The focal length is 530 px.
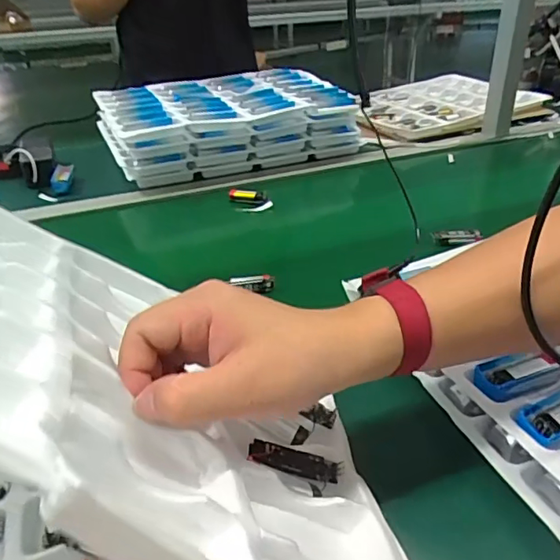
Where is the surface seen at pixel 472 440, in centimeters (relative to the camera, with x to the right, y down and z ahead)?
(14.8, 12.4, 40.8)

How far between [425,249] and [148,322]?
527 mm

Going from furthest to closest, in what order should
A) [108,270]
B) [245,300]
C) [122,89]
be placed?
[122,89] → [108,270] → [245,300]

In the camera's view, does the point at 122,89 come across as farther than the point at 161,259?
Yes

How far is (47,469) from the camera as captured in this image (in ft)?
0.536

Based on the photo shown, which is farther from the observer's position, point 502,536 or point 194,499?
point 502,536

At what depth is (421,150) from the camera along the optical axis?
42.05 inches

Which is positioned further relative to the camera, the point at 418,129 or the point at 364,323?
the point at 418,129

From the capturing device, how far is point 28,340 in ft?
0.776

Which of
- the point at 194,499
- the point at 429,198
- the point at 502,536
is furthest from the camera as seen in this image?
the point at 429,198

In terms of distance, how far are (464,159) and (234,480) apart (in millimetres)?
925

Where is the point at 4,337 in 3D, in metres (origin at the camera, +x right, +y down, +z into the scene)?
(-0.122, 0.026, 0.234)

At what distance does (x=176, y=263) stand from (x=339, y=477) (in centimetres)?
66.3

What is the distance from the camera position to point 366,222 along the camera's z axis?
37.62 inches

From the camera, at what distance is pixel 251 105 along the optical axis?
3.187 feet

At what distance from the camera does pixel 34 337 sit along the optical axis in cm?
23.9

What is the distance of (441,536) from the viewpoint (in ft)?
1.214

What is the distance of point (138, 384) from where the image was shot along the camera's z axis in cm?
27.3

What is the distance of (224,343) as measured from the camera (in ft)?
0.902

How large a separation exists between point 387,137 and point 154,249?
532 millimetres

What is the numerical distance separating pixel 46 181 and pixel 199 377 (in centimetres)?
77.9

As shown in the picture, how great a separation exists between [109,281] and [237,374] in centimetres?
21.6

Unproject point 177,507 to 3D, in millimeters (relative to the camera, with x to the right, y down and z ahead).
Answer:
(-45, 101, 234)
